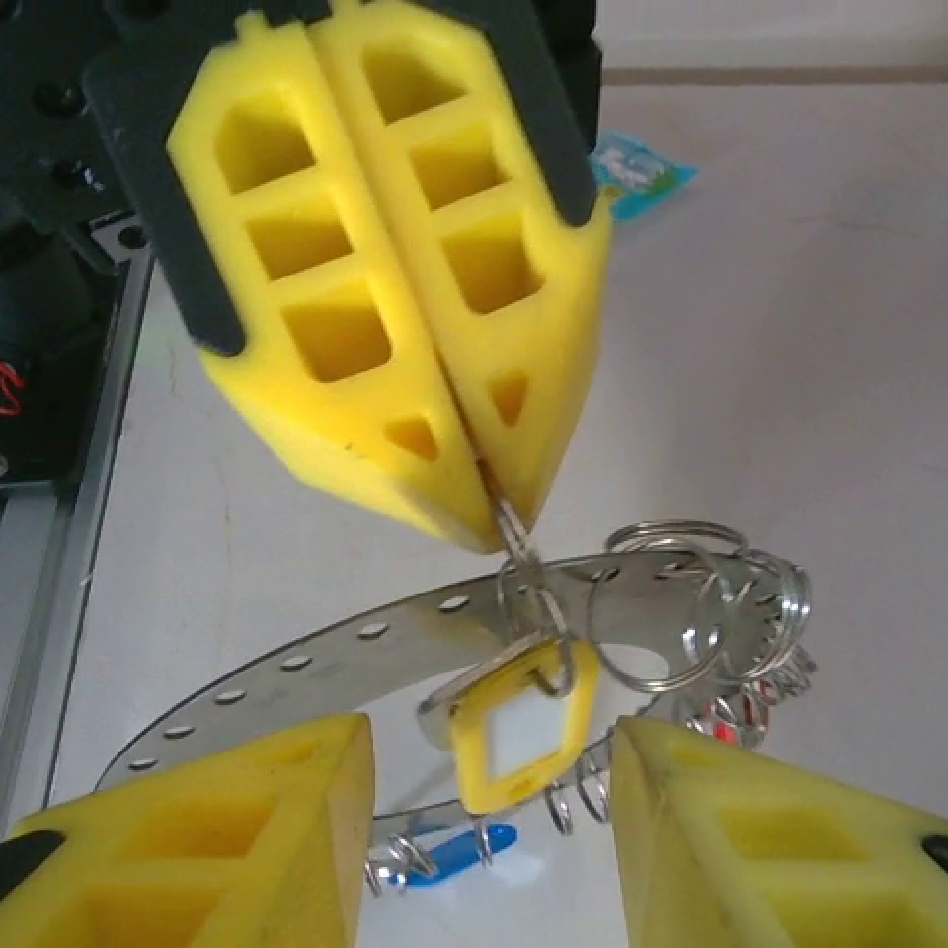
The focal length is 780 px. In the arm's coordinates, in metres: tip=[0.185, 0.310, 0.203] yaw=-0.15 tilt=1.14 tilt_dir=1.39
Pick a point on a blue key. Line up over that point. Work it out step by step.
Blue key: pixel (431, 860)
Going straight down, the gripper lands: below the image
Offset right in the image ≈ -0.007 m
Offset up in the image ≈ 0.027 m
Image right, in the arm's axes = (cos(yaw), sin(yaw)) = (cos(-0.15), sin(-0.15)) = (0.989, -0.149)
Image up, in the arm's axes = (-sin(yaw), cos(yaw)) = (0.149, 0.989)
Move = offset right * image right + offset up * image up = -0.007 * (0.989, -0.149) + 0.027 * (0.149, 0.989) = (-0.003, 0.028) m
Target = tip + move = (0.185, 0.310) + (-0.003, 0.028) = (0.182, 0.338) m
Distance to move = sqrt((-0.003)^2 + 0.028^2) = 0.028 m
Already lined up (within 0.02 m)? 0.028 >= 0.02, so no
